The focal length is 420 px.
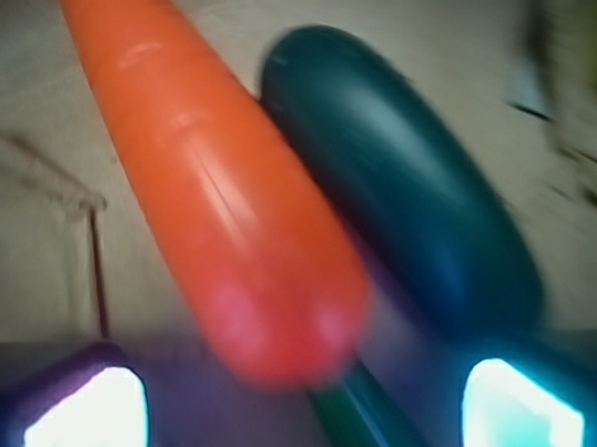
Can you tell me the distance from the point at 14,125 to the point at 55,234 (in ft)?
0.075

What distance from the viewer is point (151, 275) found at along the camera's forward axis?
3.10 inches

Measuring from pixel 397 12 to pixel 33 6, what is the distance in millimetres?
73

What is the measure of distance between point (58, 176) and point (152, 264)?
0.081 ft

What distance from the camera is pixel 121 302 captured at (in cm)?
7.9

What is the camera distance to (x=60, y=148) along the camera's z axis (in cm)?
7.8

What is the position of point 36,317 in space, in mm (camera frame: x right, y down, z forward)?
(-51, 18, 78)

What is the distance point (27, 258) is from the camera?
0.255 feet

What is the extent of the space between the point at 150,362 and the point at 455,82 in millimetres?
82

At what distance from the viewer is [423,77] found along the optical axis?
84 millimetres

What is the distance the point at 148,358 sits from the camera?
7.8 centimetres

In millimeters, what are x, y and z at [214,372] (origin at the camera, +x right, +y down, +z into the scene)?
(-16, 28, 78)

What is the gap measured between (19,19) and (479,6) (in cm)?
9.4

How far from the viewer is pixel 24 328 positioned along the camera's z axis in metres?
0.077

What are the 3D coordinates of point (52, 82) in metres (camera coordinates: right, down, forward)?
(-0.048, -0.027, 0.078)

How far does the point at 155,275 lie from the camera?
3.11 inches

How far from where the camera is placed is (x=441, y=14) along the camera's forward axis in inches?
3.33

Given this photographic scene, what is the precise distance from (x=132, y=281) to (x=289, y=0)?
0.064 meters
